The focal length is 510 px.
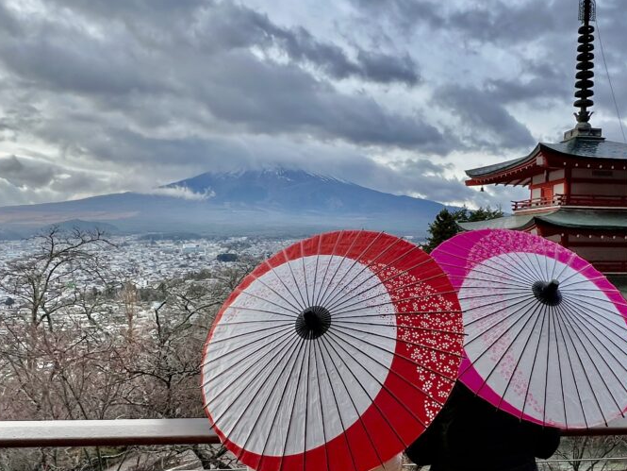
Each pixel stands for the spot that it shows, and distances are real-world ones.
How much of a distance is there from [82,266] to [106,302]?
38.2 inches

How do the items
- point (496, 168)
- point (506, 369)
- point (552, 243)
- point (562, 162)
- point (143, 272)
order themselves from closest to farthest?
point (506, 369) → point (552, 243) → point (562, 162) → point (496, 168) → point (143, 272)

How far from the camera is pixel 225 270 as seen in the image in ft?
47.8

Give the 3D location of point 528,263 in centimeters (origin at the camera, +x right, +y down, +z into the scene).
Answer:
(57, 8, 129)

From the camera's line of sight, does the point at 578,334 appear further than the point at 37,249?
No

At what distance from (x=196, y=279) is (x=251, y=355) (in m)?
12.9

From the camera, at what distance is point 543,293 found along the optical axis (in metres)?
1.17

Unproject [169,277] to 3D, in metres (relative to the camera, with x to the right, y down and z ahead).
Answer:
(-4.13, 1.27, 15.23)

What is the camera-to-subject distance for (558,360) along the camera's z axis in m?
1.12

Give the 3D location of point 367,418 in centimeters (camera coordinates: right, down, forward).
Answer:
(11, 36, 98)

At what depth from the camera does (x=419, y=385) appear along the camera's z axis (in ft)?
3.27

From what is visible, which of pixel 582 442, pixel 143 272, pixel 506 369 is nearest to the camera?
pixel 506 369

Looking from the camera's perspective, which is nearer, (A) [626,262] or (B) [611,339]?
(B) [611,339]

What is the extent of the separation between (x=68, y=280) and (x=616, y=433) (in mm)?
12839

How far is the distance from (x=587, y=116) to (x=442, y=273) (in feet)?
36.4

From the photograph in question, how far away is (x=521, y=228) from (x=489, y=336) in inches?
346

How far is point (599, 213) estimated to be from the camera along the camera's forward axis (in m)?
8.93

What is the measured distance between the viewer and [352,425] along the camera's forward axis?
977mm

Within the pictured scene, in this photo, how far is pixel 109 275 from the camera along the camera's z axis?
517 inches

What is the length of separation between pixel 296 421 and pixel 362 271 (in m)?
0.34

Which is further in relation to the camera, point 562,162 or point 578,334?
point 562,162

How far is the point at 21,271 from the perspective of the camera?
437 inches

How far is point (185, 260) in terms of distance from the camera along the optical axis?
81.4 ft
